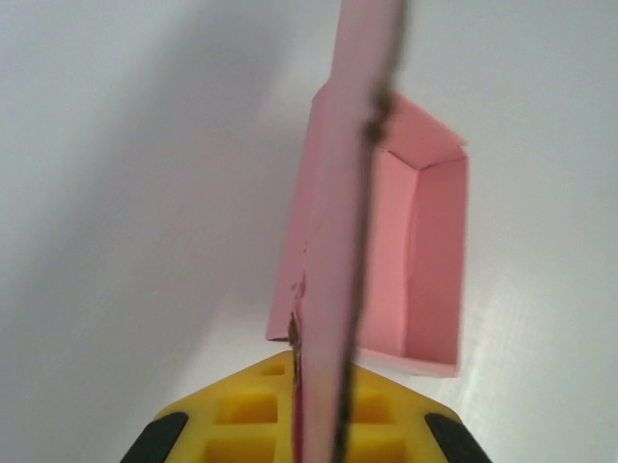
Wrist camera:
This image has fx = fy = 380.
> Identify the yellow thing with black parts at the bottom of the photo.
It looks like the gripper holding the pink piece.
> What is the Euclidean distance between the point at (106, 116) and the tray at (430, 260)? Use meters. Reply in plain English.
Going straight from the point at (106, 116) to the tray at (430, 260) covers 0.270m.
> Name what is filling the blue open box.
The open box is pink, not blue, and looks empty.
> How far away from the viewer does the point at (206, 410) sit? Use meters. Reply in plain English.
The distance from the camera to the point at (206, 410) is 0.064m.
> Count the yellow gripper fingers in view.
Two yellow fingers.
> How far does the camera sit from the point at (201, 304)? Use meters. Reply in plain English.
From the lens, the point at (201, 304) is about 0.251m away.
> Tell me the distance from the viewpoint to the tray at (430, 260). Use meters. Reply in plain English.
The estimated depth of the tray at (430, 260) from the camera is 0.244m.
